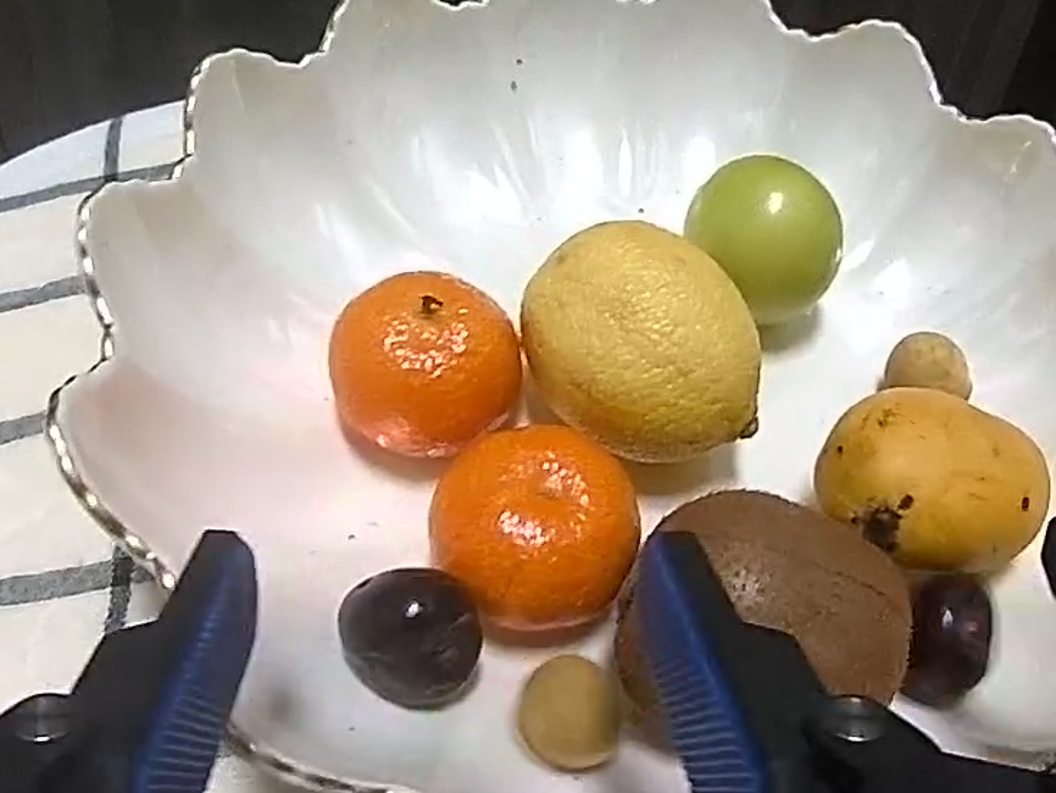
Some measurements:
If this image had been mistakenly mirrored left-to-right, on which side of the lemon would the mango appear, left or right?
Left.

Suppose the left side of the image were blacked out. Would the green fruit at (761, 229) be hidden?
No.

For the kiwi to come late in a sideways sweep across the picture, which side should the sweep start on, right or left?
Left.

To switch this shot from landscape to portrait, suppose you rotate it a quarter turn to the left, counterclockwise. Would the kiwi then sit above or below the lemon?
Above.

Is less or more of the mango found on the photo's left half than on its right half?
Less.

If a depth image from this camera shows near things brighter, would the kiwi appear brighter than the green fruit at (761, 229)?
Yes.

